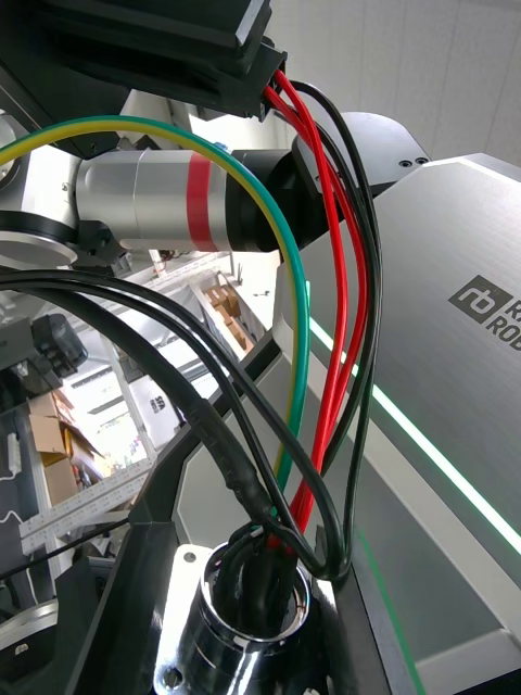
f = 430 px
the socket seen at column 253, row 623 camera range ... 9 centimeters
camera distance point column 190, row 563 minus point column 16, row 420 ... -280 centimeters
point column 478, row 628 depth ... 13 centimeters
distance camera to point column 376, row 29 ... 265 centimeters
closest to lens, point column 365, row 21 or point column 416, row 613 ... point column 416, row 613
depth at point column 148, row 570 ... 9 centimeters
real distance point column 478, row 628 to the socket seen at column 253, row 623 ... 9 centimeters
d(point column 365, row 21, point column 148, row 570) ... 339 centimeters
